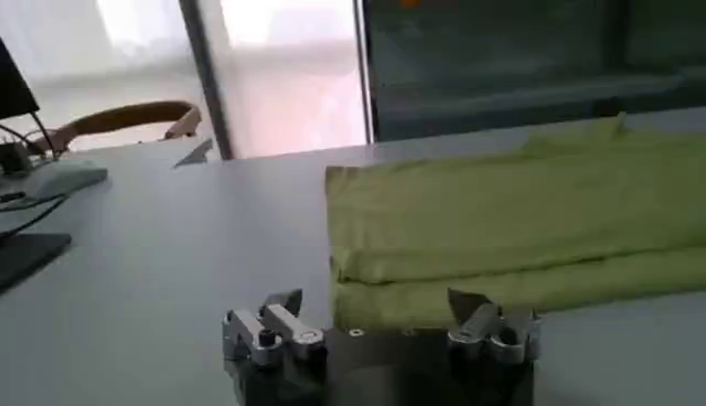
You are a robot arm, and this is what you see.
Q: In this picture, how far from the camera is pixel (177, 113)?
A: 160.3 cm
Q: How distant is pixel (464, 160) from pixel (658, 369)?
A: 32.0 cm
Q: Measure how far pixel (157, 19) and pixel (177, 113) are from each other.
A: 39.4 cm
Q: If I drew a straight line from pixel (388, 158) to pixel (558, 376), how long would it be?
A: 37.1 cm
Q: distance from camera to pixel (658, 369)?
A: 18.4 cm
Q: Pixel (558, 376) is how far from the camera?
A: 18.6 cm
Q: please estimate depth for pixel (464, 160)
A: 47.0 cm
